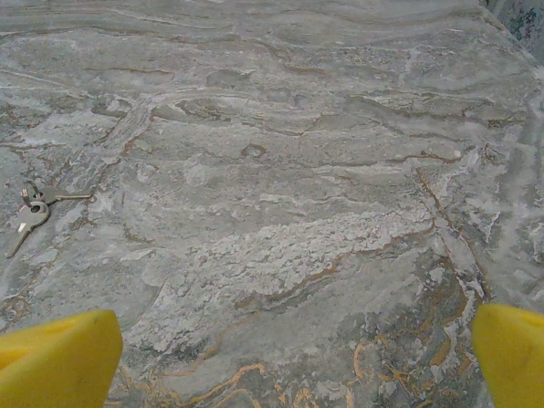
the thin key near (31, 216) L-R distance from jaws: Left: 5.3 inches.
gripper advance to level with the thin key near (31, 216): 3.4 inches.
